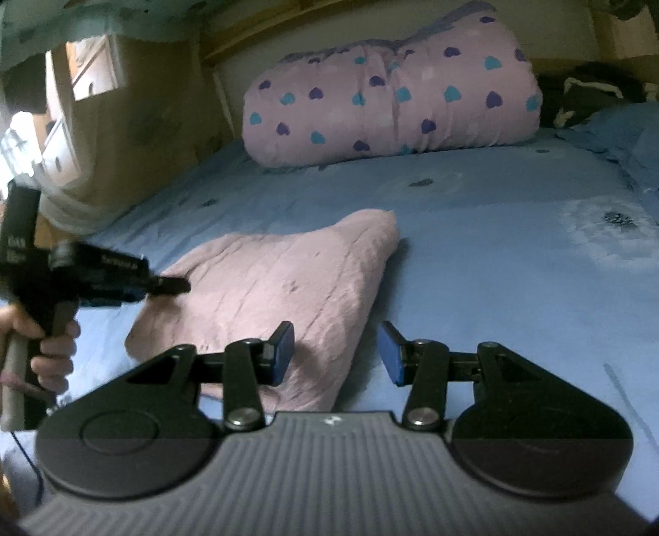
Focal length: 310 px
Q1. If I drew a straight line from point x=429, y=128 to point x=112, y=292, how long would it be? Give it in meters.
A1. 0.722 meters.

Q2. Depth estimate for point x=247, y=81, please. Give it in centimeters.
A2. 133.5 centimeters.

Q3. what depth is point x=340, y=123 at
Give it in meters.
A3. 0.751 meters.

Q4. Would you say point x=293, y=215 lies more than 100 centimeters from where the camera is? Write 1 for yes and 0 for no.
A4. 0

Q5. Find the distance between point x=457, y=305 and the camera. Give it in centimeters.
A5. 24.6 centimeters.

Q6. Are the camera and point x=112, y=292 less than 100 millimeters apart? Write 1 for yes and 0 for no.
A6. 0

